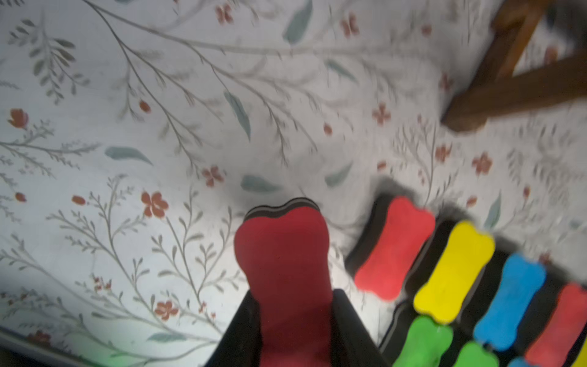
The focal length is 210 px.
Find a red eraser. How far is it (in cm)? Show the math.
Position in the image: (408, 227)
Edge pixels: (374, 293), (416, 207)
Size in pixels = √((416 − 374)² + (293 − 207)²) = 96 px
True size ≈ 6.5 cm
Depth = focal length × true size / size in pixels = 210 × 6.5 / 96 = 14.2 cm
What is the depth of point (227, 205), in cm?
15.1
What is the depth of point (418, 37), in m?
0.148
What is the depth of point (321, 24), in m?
0.142
